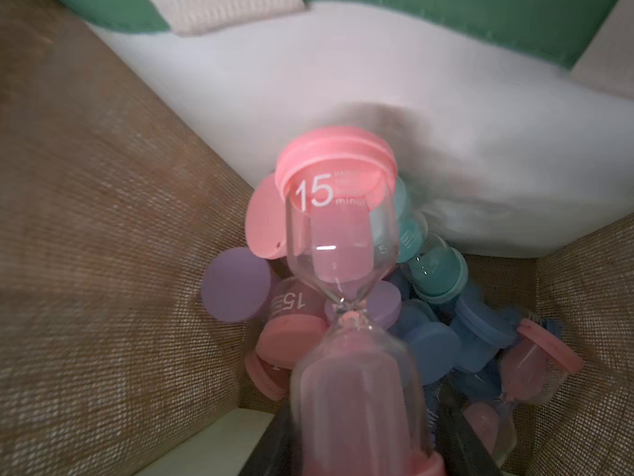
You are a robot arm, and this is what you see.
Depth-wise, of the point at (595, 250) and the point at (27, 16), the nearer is the point at (27, 16).
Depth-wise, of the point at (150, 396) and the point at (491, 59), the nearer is the point at (491, 59).
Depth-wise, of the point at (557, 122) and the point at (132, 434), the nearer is the point at (557, 122).
